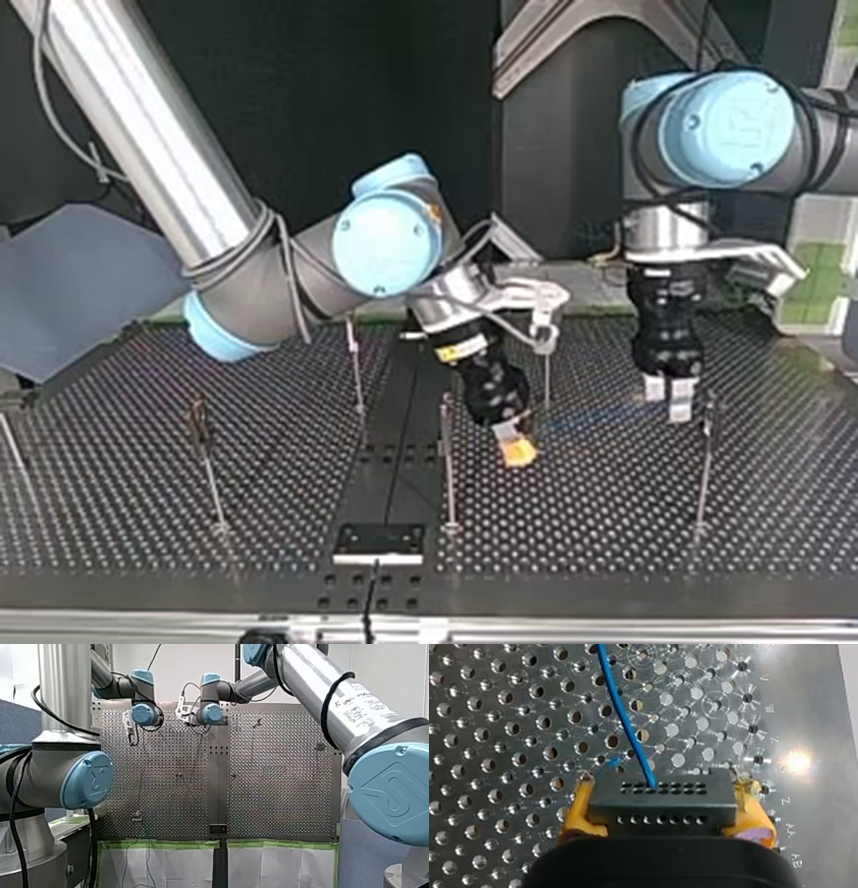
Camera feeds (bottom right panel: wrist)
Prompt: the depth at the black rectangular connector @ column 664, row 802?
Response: 0.116 meters

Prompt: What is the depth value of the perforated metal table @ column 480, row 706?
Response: 0.276 meters

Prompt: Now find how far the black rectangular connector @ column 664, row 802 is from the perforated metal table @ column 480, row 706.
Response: 0.203 meters

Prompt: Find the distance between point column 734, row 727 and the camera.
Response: 0.267 meters

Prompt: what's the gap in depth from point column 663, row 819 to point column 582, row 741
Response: 0.153 meters

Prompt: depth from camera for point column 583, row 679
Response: 0.269 meters

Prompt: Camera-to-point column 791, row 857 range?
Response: 0.268 meters

